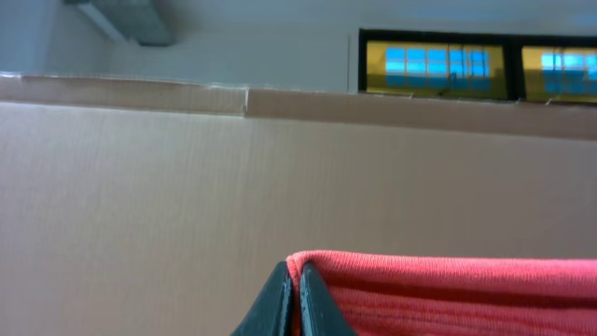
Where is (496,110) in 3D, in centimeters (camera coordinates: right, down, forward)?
(20.9, -6.1, 31.7)

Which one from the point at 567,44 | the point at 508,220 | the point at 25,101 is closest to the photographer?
the point at 508,220

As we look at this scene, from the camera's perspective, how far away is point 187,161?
1.070ft

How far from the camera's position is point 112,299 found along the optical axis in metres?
0.31

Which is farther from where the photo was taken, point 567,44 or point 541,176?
point 567,44

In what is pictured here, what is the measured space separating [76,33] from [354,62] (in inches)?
70.91

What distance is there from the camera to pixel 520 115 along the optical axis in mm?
316

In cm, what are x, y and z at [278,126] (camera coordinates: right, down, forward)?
(-2.2, -4.5, 32.6)

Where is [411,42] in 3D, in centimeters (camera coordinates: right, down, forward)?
(77.9, -86.9, 207.3)

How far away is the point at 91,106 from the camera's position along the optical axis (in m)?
0.34

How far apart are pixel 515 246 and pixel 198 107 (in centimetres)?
35.6

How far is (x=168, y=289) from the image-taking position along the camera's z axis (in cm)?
30.4

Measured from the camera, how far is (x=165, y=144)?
1.086 ft

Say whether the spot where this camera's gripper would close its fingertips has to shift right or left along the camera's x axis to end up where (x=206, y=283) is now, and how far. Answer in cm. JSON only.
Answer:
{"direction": "left", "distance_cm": 9.1}

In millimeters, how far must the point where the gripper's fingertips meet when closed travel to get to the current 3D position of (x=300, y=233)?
213

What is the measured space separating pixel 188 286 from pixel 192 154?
0.14 meters

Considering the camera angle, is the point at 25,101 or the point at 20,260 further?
the point at 25,101

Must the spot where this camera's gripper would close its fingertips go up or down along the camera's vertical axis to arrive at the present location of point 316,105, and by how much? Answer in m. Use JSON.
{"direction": "up", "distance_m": 0.101}

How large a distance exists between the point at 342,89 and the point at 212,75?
2.998 ft

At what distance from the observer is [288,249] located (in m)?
0.30

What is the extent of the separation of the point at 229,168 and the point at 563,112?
0.36 metres

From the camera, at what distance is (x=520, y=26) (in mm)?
1980

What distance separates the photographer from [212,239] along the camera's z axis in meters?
0.31

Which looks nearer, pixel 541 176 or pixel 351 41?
pixel 541 176

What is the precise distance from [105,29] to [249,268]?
237.8 cm

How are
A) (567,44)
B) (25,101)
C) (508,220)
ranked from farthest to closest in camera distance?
(567,44) > (25,101) > (508,220)

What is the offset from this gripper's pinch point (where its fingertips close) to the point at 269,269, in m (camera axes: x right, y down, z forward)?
(-0.029, 0.066, 0.206)
